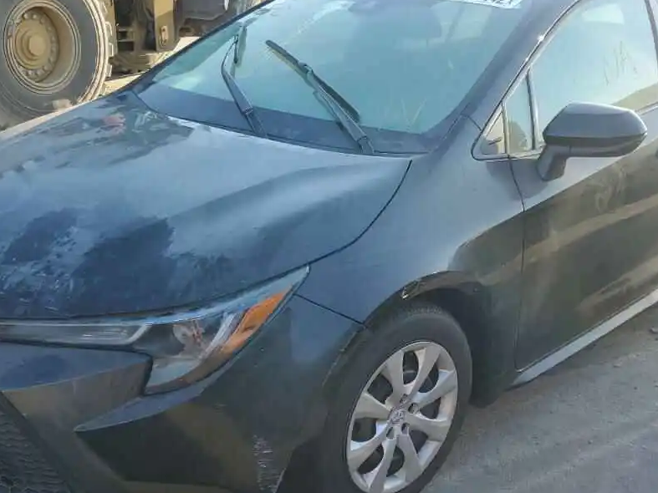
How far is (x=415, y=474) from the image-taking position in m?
2.88

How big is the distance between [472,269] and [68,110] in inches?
71.1

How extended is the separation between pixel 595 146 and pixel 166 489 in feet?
5.68

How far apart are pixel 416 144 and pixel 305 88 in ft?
1.92

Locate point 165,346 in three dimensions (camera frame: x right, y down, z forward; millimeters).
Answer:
(-408, 250, 2253)

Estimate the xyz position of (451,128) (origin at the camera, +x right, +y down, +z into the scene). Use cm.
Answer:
(39, -38, 292)

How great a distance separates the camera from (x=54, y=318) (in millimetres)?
2260

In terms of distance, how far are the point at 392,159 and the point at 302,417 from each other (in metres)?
0.88

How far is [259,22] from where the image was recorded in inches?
152

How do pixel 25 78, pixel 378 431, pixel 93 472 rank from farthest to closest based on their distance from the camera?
pixel 25 78, pixel 378 431, pixel 93 472

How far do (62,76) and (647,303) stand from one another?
5277 mm

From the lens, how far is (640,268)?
146 inches

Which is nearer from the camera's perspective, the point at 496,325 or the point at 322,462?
the point at 322,462

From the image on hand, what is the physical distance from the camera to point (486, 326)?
2.94 meters

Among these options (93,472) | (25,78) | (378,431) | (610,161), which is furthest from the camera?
(25,78)

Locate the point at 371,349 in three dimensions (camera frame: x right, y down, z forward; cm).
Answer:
(12, 29, 253)

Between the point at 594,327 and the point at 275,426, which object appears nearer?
the point at 275,426

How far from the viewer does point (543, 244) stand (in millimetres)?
3076

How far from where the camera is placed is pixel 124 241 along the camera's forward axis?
2429 mm

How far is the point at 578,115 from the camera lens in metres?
3.00

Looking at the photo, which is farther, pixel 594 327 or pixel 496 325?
pixel 594 327

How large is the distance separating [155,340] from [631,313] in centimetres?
228

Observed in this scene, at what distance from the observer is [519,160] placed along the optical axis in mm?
3028
